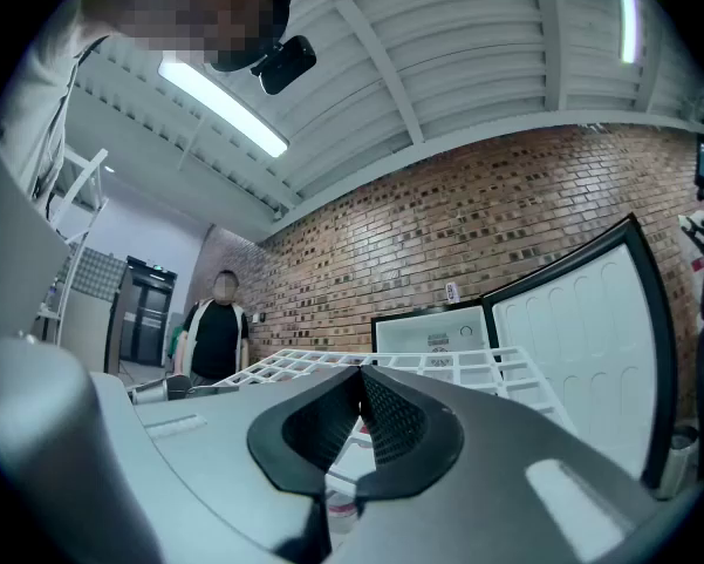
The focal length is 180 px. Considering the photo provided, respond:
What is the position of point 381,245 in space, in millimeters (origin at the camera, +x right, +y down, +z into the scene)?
(199, -249, 1173)

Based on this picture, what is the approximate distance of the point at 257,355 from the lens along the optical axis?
5.154 feet

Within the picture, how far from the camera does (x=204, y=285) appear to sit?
3421 mm

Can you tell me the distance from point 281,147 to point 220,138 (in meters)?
0.90

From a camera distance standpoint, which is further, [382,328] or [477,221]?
[477,221]

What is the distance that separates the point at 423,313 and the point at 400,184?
112.3 centimetres

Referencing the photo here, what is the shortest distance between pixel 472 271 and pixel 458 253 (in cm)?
12.8

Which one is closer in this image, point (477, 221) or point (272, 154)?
point (477, 221)

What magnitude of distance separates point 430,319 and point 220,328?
1425 millimetres

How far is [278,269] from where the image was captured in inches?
70.77

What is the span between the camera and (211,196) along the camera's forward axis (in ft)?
5.34

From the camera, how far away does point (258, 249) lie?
88.72 inches

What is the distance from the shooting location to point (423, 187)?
1.12 meters

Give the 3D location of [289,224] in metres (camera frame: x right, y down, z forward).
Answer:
(-0.736, -0.676, 1.965)

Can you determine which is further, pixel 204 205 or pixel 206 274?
pixel 206 274

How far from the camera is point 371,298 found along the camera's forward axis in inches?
42.91

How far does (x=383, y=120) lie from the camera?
128.8 cm
